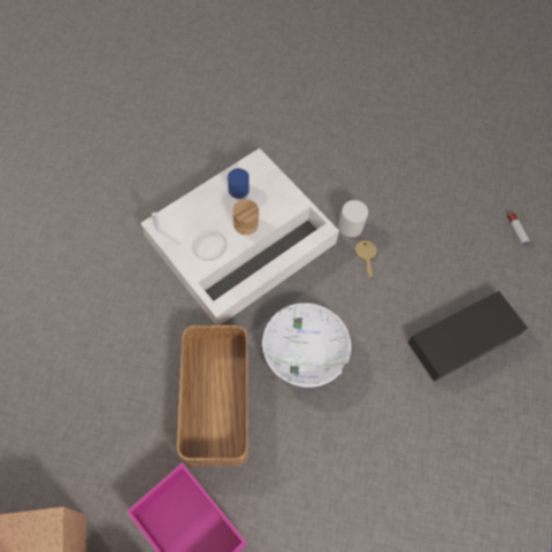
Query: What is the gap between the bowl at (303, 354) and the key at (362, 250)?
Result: 3 in.
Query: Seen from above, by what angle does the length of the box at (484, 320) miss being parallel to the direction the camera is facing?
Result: 56°.
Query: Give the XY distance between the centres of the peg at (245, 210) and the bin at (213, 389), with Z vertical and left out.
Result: 9 in.
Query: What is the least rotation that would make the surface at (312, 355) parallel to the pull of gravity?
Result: 90°.
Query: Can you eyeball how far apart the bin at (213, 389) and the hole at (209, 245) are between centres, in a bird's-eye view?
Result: 7 in.
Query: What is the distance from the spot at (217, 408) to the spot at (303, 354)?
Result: 5 in.
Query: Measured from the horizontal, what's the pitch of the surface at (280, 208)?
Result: 0°.
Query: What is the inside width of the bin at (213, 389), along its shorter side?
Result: 3 in.
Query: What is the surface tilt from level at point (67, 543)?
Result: 89°.
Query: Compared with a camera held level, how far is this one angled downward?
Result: 64°.
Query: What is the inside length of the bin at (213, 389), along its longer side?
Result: 6 in.
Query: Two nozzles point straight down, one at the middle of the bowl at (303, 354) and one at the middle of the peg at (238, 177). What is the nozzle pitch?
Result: 9 in.
